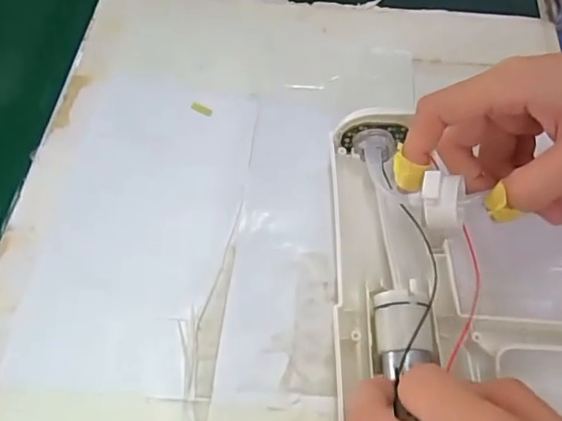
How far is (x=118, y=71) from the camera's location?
1.264ft

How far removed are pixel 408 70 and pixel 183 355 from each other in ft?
0.769

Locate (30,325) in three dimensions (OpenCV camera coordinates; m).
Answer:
(-0.125, 0.056, 0.306)

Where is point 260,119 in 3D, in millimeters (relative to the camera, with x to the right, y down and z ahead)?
(-12, -60, 365)

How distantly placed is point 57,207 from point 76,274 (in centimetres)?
4.4

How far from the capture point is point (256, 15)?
409 millimetres

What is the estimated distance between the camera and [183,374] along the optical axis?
11.49 inches

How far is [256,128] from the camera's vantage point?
36.2 cm

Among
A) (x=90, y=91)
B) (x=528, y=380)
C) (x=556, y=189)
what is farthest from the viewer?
(x=90, y=91)

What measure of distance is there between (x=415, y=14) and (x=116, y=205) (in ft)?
0.818

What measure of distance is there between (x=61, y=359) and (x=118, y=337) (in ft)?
0.091

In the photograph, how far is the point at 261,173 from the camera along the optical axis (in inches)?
13.68

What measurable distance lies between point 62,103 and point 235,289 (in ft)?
0.579

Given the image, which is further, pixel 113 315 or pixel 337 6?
pixel 337 6

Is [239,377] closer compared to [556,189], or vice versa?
[556,189]

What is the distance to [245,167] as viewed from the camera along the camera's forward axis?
1.150 ft

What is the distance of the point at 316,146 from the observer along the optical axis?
35.5cm

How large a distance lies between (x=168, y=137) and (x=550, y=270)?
0.794ft

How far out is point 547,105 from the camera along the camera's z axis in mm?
234

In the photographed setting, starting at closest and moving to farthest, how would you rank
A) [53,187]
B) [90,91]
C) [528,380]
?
1. [528,380]
2. [53,187]
3. [90,91]

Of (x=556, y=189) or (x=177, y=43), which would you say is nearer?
(x=556, y=189)

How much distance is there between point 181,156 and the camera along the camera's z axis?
356 millimetres

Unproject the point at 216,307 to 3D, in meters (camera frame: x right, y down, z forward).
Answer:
(-0.033, 0.050, 0.311)
